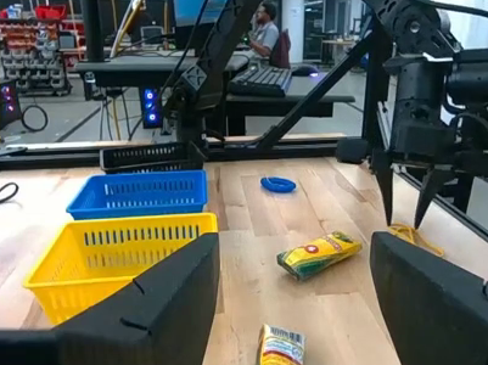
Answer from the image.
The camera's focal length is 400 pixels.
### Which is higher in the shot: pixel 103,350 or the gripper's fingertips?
The gripper's fingertips.

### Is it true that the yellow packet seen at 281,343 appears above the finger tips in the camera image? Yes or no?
No.

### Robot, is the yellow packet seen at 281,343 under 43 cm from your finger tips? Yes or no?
Yes.

